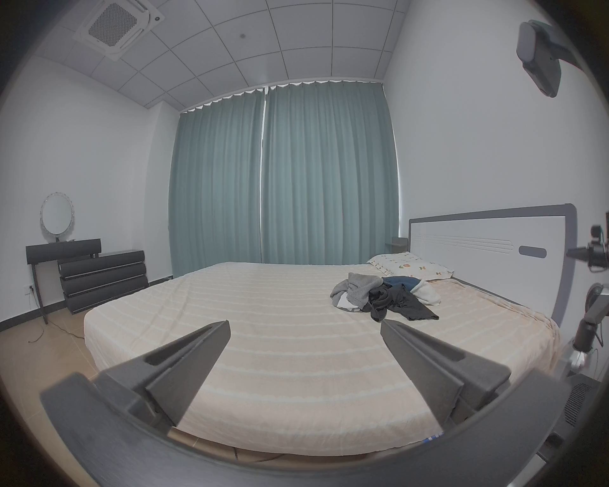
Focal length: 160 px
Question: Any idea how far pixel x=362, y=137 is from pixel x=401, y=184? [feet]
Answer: Somewhere around 2.5 ft.

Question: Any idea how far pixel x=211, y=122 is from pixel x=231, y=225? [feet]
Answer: Somewhere around 5.6 ft.

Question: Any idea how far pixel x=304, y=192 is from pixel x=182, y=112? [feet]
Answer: Somewhere around 9.0 ft.

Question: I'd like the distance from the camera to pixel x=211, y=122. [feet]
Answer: 6.5 ft, roughly.

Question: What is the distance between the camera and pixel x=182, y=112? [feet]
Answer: It's roughly 6.5 ft from the lens.

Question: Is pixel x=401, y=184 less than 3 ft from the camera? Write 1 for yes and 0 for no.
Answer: 0

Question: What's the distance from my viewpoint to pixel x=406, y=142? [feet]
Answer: Around 4.7 ft.

